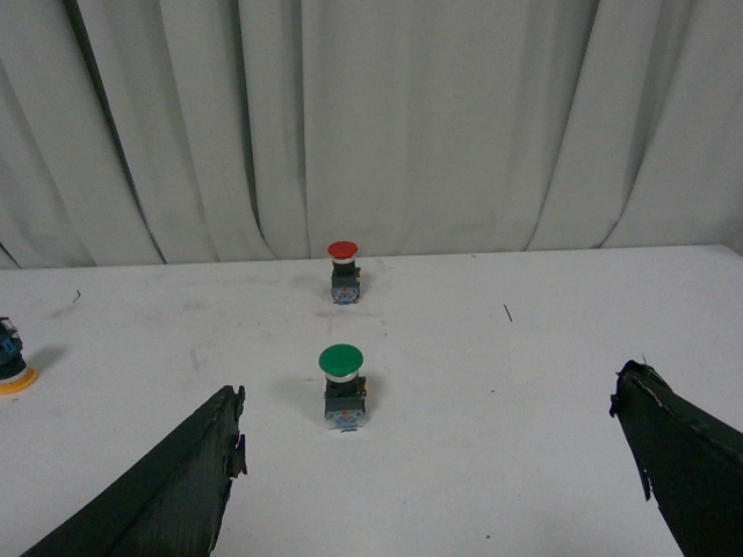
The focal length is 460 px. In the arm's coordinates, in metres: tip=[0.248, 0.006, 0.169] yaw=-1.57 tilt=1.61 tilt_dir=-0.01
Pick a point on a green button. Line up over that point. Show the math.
Green button: pixel (341, 360)
Spot straight below the gripper: below the picture
Error right in the picture ≈ -0.040 m
Error up in the picture ≈ 0.241 m
Picture right, in the arm's axes = (cos(yaw), sin(yaw)) = (cos(-1.57), sin(-1.57)) = (0.001, -1.000)
Picture up, in the arm's axes = (-sin(yaw), cos(yaw)) = (1.000, 0.001)
Move = error right * picture right + error up * picture up = -0.040 * (0.001, -1.000) + 0.241 * (1.000, 0.001) = (0.241, 0.040) m
New position = tip + move = (0.248, 0.006) + (0.241, 0.040) = (0.489, 0.046) m
Distance to move = sqrt(0.241^2 + 0.040^2) = 0.244 m
Lined up already (within 0.02 m)? 0.244 >= 0.02, so no
